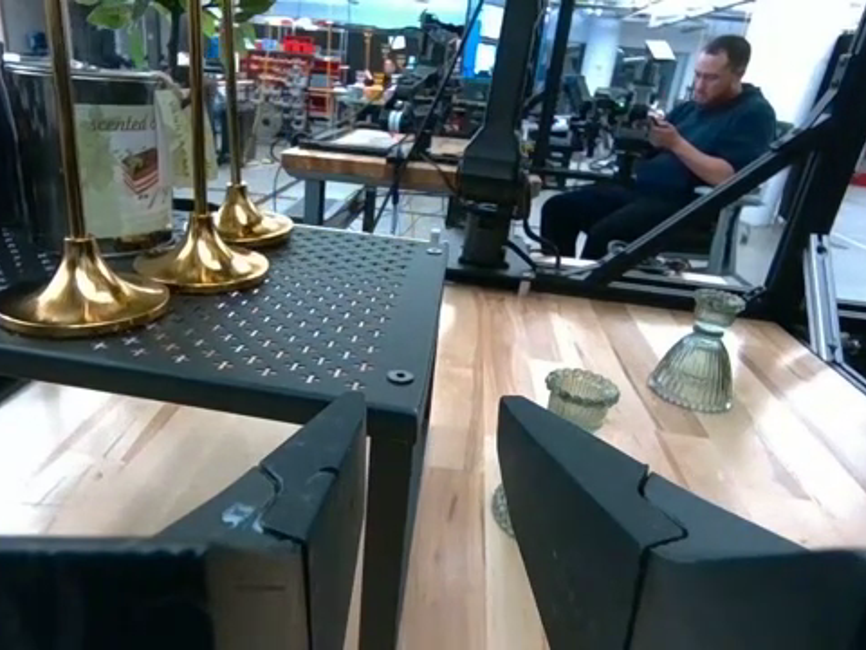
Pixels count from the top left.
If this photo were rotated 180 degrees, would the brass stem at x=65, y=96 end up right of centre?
yes
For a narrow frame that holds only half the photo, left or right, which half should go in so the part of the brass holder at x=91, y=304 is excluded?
right
